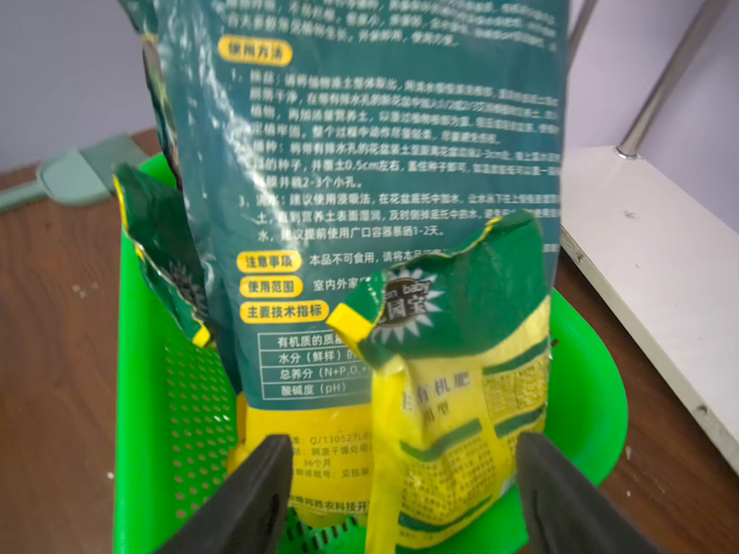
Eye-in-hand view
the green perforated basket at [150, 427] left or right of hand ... left
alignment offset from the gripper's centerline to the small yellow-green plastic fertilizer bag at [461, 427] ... right: 2.9 cm and down: 3.9 cm
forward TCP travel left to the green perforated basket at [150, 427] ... 5.3 cm
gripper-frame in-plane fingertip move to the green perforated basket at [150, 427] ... left: 12.5 cm and down: 5.7 cm
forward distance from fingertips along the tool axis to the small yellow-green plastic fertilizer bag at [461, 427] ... 4.0 cm
